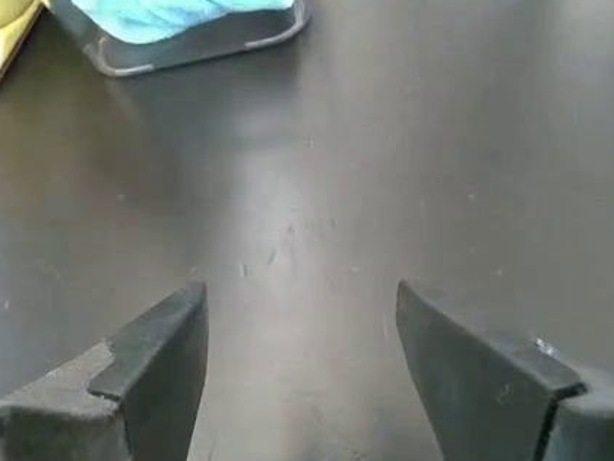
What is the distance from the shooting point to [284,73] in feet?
0.921

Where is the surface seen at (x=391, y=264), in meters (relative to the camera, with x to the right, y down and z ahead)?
(0.036, 0.015, 0.215)

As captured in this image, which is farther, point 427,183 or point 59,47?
point 59,47

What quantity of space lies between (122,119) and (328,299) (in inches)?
6.71

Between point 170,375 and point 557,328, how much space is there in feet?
0.552

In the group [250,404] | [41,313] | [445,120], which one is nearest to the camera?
[250,404]

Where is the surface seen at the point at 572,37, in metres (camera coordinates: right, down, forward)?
(0.142, -0.104, 0.268)

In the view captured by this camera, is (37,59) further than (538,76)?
Yes

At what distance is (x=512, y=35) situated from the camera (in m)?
0.274

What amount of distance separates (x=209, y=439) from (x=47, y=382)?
0.140 metres

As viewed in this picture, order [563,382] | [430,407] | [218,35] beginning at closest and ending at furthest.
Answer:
[563,382], [430,407], [218,35]

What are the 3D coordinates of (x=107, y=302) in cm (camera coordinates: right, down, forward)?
(-9.6, 3.5, 22.0)

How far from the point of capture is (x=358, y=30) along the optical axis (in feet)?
0.956

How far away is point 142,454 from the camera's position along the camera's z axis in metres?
0.065

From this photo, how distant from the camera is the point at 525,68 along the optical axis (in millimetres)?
261

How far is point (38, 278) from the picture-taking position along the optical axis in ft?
0.755

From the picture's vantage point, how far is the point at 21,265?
23.5 cm

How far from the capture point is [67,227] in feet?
0.799

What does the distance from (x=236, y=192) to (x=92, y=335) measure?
0.098 m

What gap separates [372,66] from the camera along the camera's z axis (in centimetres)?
27.5

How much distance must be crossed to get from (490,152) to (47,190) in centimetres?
23.8

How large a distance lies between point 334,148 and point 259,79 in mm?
70

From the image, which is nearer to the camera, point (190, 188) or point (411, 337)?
point (411, 337)
